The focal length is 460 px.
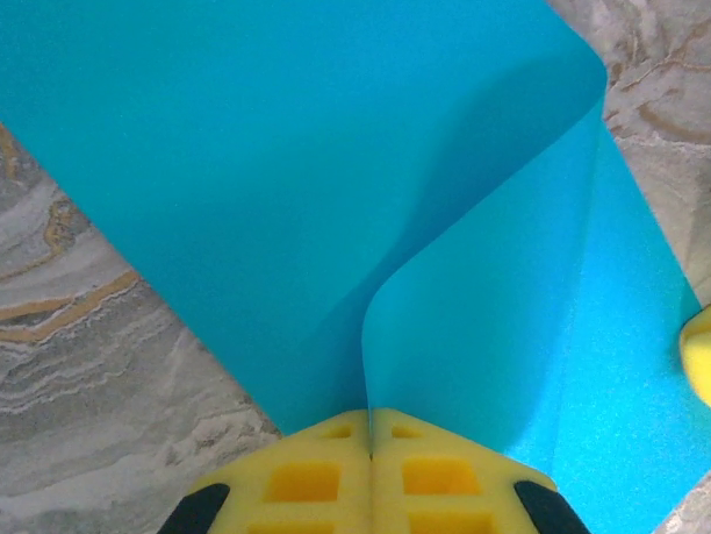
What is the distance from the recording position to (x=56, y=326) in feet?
0.261

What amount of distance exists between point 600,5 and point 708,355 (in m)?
0.084

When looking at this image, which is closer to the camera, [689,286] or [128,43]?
[128,43]

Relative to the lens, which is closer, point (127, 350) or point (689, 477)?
point (127, 350)

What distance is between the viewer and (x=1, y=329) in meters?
0.078

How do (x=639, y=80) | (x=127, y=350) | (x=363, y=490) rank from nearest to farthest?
(x=363, y=490) → (x=127, y=350) → (x=639, y=80)

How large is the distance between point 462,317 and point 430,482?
0.115 ft

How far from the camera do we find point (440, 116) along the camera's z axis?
0.093 m

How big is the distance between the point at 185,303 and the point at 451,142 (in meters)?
0.061

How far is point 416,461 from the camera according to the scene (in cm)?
7.1

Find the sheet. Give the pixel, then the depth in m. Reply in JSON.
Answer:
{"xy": [483, 333], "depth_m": 0.097}

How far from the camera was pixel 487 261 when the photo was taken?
0.097m

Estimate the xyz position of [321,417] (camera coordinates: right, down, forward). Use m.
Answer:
(-0.007, 0.030, 0.092)

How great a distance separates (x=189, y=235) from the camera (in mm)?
83

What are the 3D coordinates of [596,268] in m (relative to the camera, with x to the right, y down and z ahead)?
(0.056, 0.000, 0.105)

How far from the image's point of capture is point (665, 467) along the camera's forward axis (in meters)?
0.117

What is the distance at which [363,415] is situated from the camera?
0.283ft
